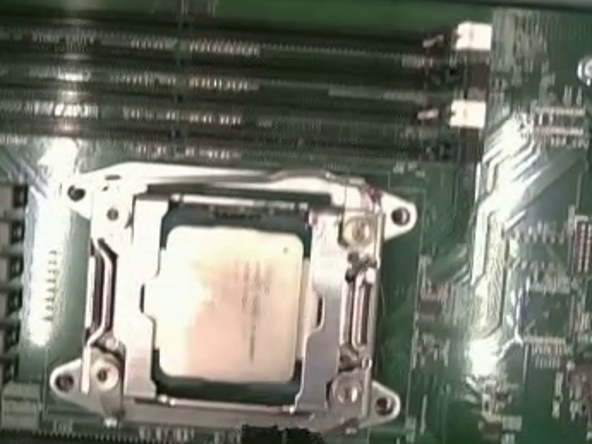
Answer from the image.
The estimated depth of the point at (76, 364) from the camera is 19.8 centimetres.
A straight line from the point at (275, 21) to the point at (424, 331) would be 10.2 centimetres long.
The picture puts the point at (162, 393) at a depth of 19.9 centimetres.
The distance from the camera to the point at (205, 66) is 19.4 centimetres.
